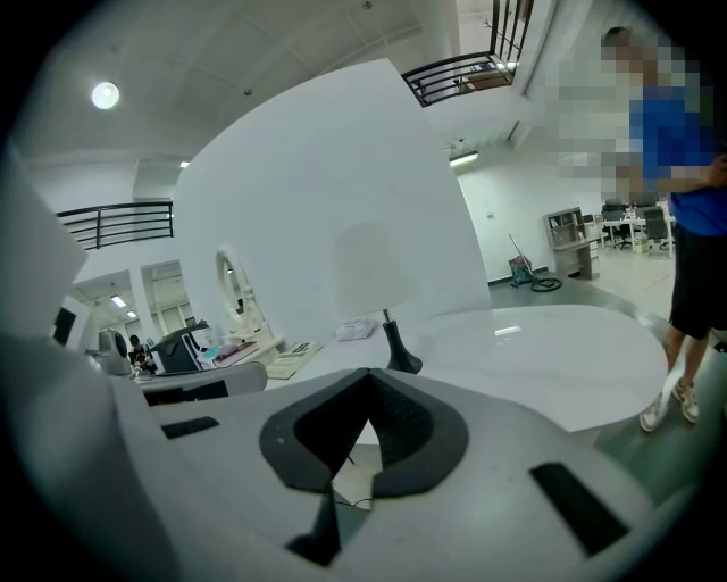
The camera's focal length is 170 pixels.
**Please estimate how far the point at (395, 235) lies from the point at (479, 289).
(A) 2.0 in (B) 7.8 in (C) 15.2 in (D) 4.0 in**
(C) 15.2 in

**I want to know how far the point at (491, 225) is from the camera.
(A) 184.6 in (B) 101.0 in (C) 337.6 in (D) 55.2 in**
(B) 101.0 in

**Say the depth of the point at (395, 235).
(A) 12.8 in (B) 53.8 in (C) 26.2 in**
(C) 26.2 in

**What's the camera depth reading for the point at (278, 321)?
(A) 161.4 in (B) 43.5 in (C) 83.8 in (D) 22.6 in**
(B) 43.5 in

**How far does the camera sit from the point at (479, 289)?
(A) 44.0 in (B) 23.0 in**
(B) 23.0 in

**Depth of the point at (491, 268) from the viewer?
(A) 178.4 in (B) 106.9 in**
(B) 106.9 in

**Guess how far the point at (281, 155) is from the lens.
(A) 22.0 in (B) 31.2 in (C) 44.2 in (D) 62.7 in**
(B) 31.2 in

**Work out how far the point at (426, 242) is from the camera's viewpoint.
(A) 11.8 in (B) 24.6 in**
(B) 24.6 in

